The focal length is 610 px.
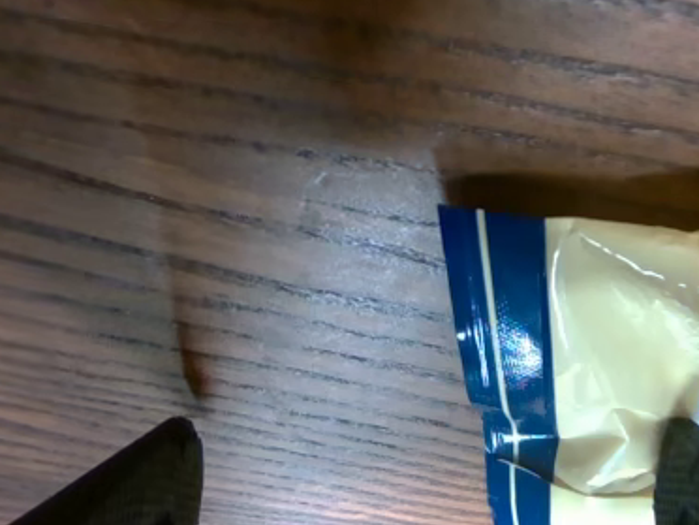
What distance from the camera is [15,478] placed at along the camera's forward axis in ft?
0.394

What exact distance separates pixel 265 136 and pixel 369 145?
1.2cm

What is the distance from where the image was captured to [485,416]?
3.78 inches

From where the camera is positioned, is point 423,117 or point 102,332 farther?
point 102,332

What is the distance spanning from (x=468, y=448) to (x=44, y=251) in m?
0.074

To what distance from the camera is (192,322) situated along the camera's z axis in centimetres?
9.3

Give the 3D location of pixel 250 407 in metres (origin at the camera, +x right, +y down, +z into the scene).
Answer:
(-0.016, 0.024, 0.104)

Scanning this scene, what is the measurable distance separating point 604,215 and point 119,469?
6.8 cm

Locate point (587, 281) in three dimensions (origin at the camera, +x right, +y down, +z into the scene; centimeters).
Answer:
(3.0, 0.2, 7.4)

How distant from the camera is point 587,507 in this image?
0.099 meters

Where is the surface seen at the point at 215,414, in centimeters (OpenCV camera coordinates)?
(-2.2, 2.5, 10.5)

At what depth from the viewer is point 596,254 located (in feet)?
0.240

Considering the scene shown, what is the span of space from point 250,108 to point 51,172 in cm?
2.7

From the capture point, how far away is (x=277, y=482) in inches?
4.63

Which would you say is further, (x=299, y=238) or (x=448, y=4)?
(x=299, y=238)

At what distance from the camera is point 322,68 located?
67 millimetres

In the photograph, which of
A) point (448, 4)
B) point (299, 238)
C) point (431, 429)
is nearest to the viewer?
point (448, 4)

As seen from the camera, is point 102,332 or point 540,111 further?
point 102,332

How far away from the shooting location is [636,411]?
0.084m

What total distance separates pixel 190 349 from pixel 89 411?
0.024 meters

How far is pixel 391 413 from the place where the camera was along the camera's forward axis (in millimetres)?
103

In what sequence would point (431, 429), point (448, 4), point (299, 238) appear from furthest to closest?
point (431, 429) > point (299, 238) > point (448, 4)

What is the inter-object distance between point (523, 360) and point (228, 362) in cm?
4.5
